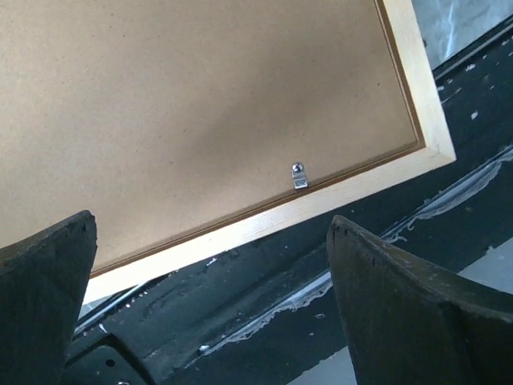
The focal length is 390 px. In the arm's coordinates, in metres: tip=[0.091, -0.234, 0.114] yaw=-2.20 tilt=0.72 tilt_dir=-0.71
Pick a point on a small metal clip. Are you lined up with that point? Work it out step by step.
Small metal clip: pixel (299, 172)
Where the gripper would land if it went straight down: (207, 175)
Offset right in the image ~ 0.056 m
Offset up in the image ~ 0.003 m
Image right, in the arm's axes = (cos(yaw), sin(yaw)) = (cos(-2.20), sin(-2.20)) = (-0.589, -0.808)
Image up, in the arm's axes = (-sin(yaw), cos(yaw)) = (0.808, -0.589)
Move = offset right * image right + offset up * image up = 0.056 * (-0.589, -0.808) + 0.003 * (0.808, -0.589) = (-0.031, -0.047) m
Goal = tip + move = (0.091, -0.234) + (-0.031, -0.047) = (0.060, -0.281) m
Distance to move = sqrt((-0.031)**2 + (-0.047)**2) = 0.056 m
Lined up (within 0.02 m)? 0.056 >= 0.02, so no
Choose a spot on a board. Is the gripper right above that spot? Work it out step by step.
Board: pixel (116, 85)
Where the gripper would land if it went straight down: (207, 175)
Offset right in the image ~ -0.056 m
Offset up in the image ~ 0.055 m
Image right, in the arm's axes = (cos(yaw), sin(yaw)) = (cos(-2.20), sin(-2.20)) = (-0.589, -0.808)
Image up, in the arm's axes = (-sin(yaw), cos(yaw)) = (0.808, -0.589)
Move = offset right * image right + offset up * image up = -0.056 * (-0.589, -0.808) + 0.055 * (0.808, -0.589) = (0.077, 0.013) m
Goal = tip + move = (0.091, -0.234) + (0.077, 0.013) = (0.168, -0.221) m
Distance to move = sqrt(0.077**2 + 0.013**2) = 0.078 m
Lined up (within 0.02 m)? 0.078 >= 0.02, so no
